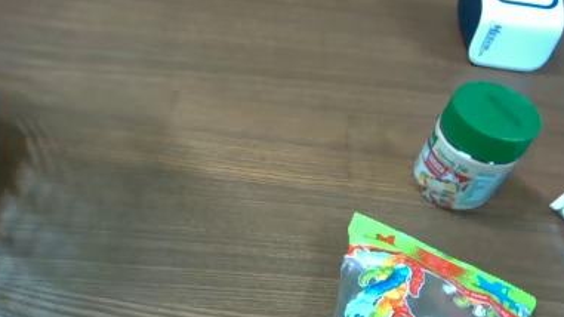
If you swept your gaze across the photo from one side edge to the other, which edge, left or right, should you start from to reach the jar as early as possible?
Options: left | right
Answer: right
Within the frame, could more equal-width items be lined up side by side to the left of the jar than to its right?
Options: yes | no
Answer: yes
